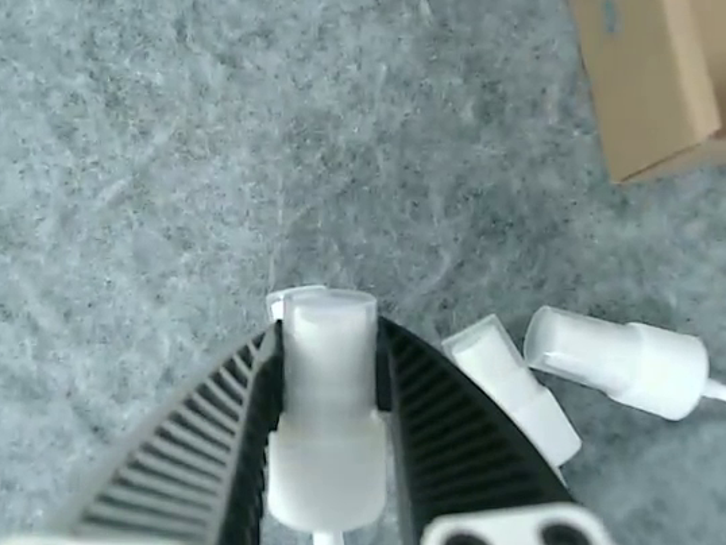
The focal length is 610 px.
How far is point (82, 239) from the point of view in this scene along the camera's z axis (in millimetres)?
192

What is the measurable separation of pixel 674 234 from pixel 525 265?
44mm

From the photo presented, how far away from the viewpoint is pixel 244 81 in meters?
0.194

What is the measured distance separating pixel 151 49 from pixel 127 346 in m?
0.095

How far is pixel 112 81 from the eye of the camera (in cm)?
19.7

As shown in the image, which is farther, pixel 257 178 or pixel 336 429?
pixel 257 178

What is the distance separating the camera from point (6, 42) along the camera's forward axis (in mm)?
202

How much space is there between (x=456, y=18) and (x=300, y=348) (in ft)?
0.405

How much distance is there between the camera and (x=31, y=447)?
0.613ft

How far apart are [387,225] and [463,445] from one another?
0.328 feet

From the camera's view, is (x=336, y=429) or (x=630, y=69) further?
(x=630, y=69)

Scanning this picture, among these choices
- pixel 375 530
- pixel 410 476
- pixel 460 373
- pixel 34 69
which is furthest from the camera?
pixel 34 69

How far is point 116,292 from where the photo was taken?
0.622ft

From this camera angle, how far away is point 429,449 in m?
0.095

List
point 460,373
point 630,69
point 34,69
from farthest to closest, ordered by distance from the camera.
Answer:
point 34,69 → point 630,69 → point 460,373

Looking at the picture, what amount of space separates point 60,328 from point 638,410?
17.5 centimetres

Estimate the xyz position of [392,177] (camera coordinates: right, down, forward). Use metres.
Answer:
(0.009, -0.029, 0.187)

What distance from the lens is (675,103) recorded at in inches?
5.25

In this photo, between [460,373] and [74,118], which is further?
[74,118]

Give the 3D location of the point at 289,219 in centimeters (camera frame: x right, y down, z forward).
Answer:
(-2.3, -1.6, 18.8)

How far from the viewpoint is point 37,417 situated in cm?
18.8

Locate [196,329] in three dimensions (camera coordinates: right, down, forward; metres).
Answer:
(-0.051, 0.018, 0.186)
